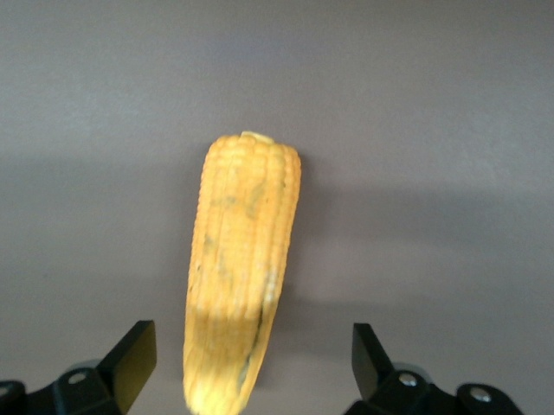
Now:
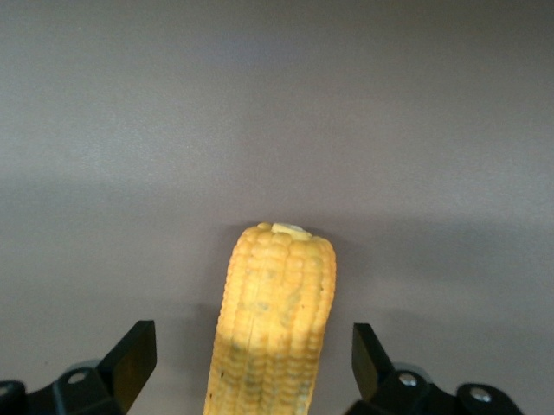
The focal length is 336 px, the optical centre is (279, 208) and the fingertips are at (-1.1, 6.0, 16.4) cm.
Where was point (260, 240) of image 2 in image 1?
[227, 143]
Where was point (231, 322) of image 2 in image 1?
[205, 220]
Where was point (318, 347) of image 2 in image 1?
[284, 242]
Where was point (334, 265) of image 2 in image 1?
[297, 167]
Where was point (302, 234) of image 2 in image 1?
[266, 139]
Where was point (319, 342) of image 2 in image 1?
[285, 237]
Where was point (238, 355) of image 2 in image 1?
[211, 247]
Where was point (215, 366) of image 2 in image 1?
[193, 262]
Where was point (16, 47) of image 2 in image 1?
out of view
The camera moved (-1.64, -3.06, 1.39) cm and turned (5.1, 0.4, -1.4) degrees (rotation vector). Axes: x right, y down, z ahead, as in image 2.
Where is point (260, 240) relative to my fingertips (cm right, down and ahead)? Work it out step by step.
Same point in image 1: (227, 143)
Lens distortion: small
Without the rotation = (227, 143) rotated by (-5.1, -0.4, 1.4) degrees = (227, 172)
Disparity in y = 172 - 240 = -68 px
Pixels from centre = 172 - 208 = -36 px
Depth = (focal length * move down - pixels from centre * move ahead) / disparity = (336 * (-3.06) - (-36) * 1.39) / (-68) = (-1028.16 - (-50.04)) / (-68) = -978.12 / (-68) = 14.4 cm
Right of the camera = (x - centre x) * depth / focal length = (260 - 279) * 14.4 / 336 = -0.8 cm
Down from the camera = (y - centre y) * depth / focal length = (240 - 208) * 14.4 / 336 = 1.4 cm
Offset = (right, down, depth) - fingertips = (-0.8, 1.4, 14.4) - (-1.1, 6.0, 16.4) = (0.3, -4.6, -2.0) cm
Between the fingers? no
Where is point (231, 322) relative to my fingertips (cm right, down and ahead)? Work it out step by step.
Same point in image 1: (205, 220)
Lens distortion: small
Without the rotation = (205, 220) rotated by (-5.1, -0.4, 1.4) degrees = (201, 248)
Disparity in y = 248 - 322 = -74 px
Pixels from centre = 248 - 208 = 40 px
Depth = (focal length * move down - pixels from centre * move ahead) / disparity = (336 * (-3.06) - 40 * 1.39) / (-74) = (-1028.16 - 55.6) / (-74) = -1083.76 / (-74) = 14.6 cm
Right of the camera = (x - centre x) * depth / focal length = (231 - 279) * 14.6 / 336 = -2.1 cm
Down from the camera = (y - centre y) * depth / focal length = (322 - 208) * 14.6 / 336 = 5.0 cm
Offset = (right, down, depth) - fingertips = (-2.1, 5.0, 14.6) - (-1.1, 6.0, 16.4) = (-1.0, -1.0, -1.8) cm
Between the fingers? maybe
